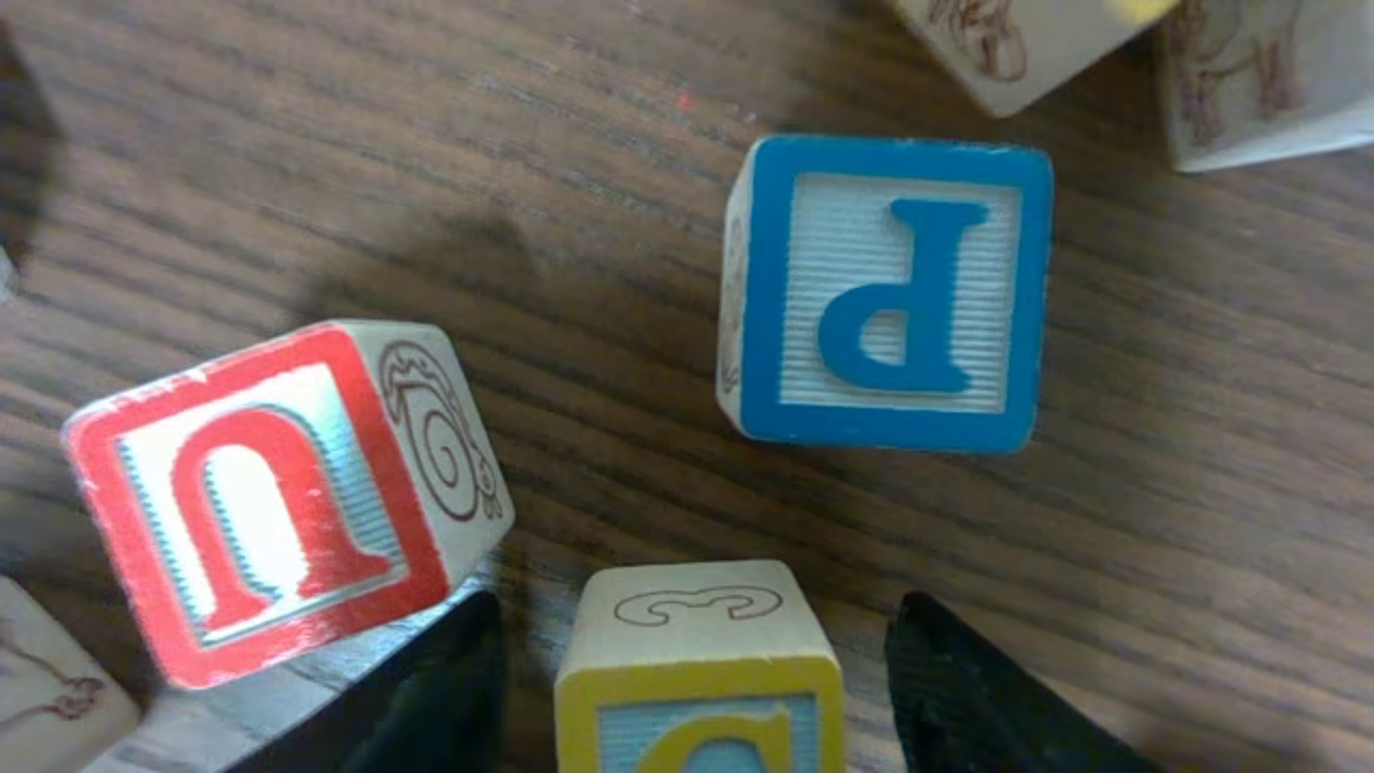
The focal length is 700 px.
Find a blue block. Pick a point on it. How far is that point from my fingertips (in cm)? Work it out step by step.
Where the fingertips would meet: at (684, 634), depth ≈ 9.5 cm
Blue block: at (885, 228), depth ≈ 6.7 cm
Forward = object depth - fingertip depth = 6.7 - 9.5 = -2.8 cm
Right of the fingertips ≈ 2.0 cm
Down from the fingertips ≈ -4.9 cm
Straight-line distance = sqrt(forward^2 + right^2 + down^2) = sqrt((-2.8)^2 + 2.0^2 + (-4.9)^2) = 6.0 cm
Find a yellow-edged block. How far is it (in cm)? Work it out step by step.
Location: (698, 690)
Edge pixels: (563, 666), (838, 666)
Size in pixels = 838 - 563 = 275 px
Physical size ≈ 2.8 cm
Depth = focal length * physical size / size in pixels = 700 * 2.8 / 275 = 7.1 cm
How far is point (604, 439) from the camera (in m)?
0.10
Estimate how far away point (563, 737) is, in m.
0.07
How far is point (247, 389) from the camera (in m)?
0.07
